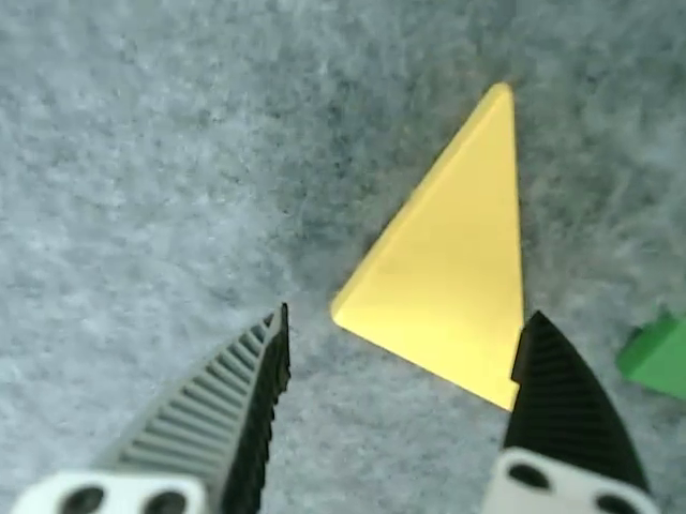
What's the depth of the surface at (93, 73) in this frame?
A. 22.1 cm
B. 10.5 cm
B

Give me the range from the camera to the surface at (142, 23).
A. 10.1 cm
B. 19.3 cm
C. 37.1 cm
A

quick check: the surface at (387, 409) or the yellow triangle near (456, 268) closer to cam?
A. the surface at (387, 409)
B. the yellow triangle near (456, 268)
B

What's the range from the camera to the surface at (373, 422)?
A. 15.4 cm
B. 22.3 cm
A

